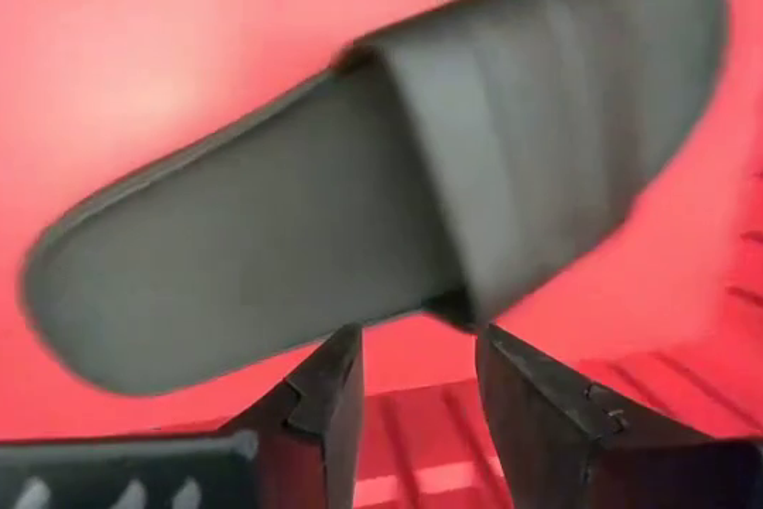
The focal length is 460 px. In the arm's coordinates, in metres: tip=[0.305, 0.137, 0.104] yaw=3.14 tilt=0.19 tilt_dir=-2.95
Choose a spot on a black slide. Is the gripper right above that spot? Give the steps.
Black slide: at (406, 192)
Going straight down, the gripper lands at: (362, 238)
Gap right in the picture: about 0.018 m
Gap up in the picture: about 0.019 m
Picture right, in the arm's axes = (cos(yaw), sin(yaw)) = (cos(3.14), sin(3.14)) = (-1.000, 0.002)
Picture up, in the arm's axes = (-sin(yaw), cos(yaw)) = (-0.002, -1.000)
Move = gap right * picture right + gap up * picture up = 0.018 * (-1.000, 0.002) + 0.019 * (-0.002, -1.000) = (-0.018, -0.019) m
Target = tip + move = (0.305, 0.137) + (-0.018, -0.019) = (0.287, 0.118) m
Length of the move = sqrt((-0.018)^2 + (-0.019)^2) = 0.026 m
Lined up (within 0.02 m)? 0.026 >= 0.02, so no
